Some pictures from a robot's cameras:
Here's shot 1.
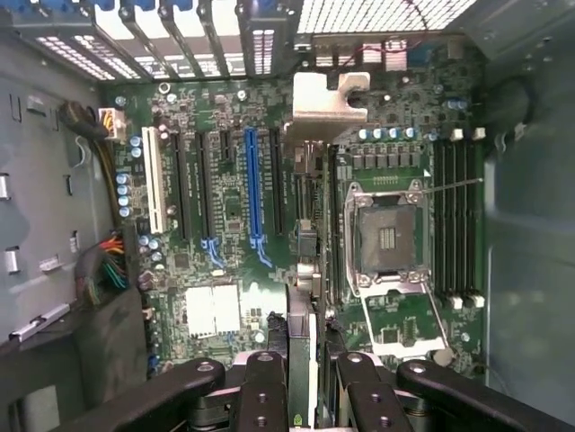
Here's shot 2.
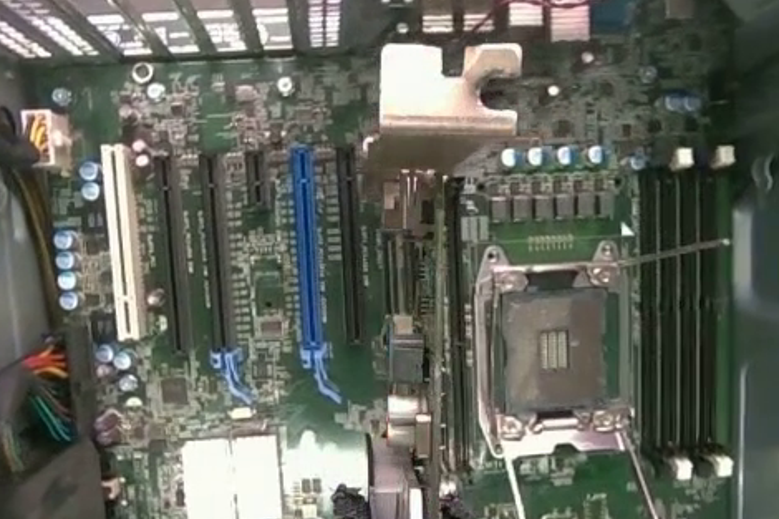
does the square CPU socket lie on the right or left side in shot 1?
right
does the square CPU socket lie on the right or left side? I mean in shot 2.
right
